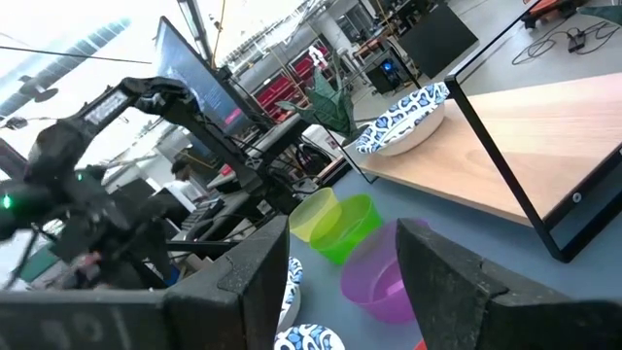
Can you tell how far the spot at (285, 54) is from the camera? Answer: 3787 millimeters
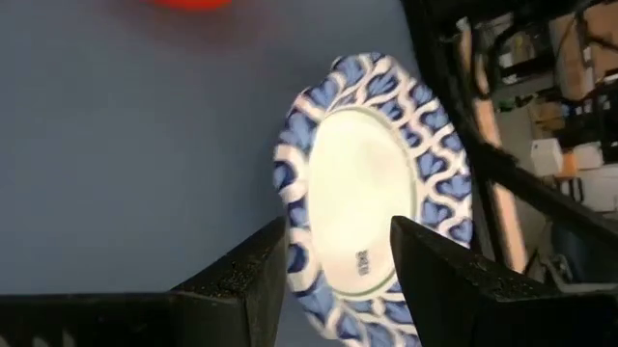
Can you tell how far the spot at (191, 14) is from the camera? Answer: 169 millimeters
